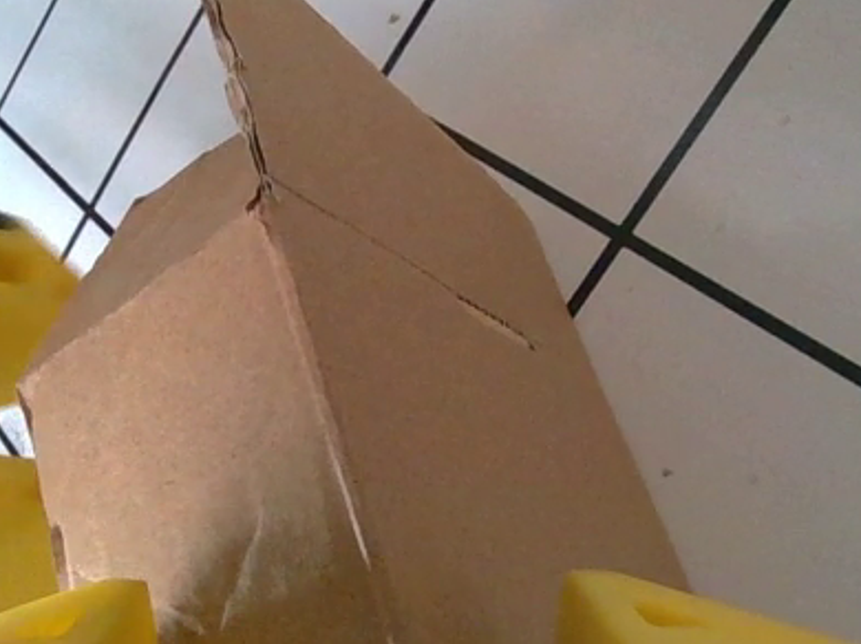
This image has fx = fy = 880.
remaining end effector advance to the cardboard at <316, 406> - 0.3 inches
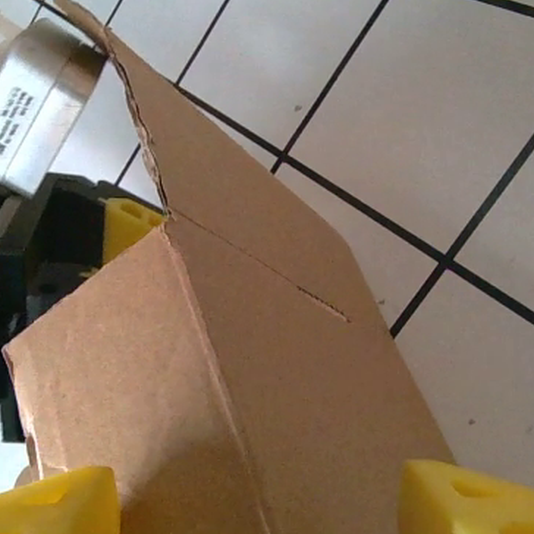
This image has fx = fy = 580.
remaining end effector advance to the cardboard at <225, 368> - 0.3 inches
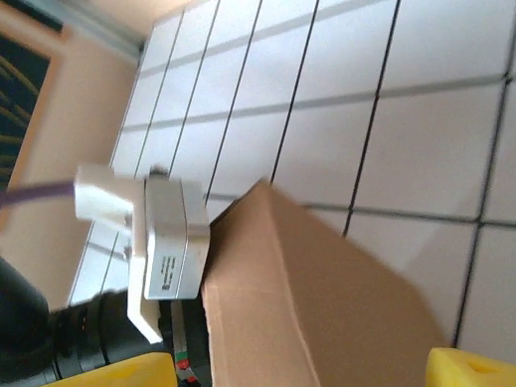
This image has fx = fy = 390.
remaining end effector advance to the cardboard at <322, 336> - 1.7 inches
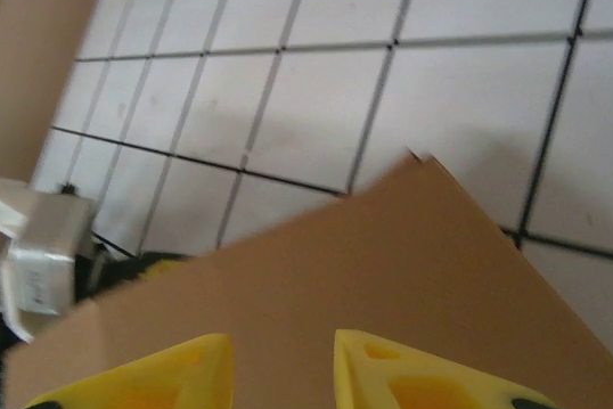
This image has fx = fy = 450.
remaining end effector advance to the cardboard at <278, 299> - 2.1 inches
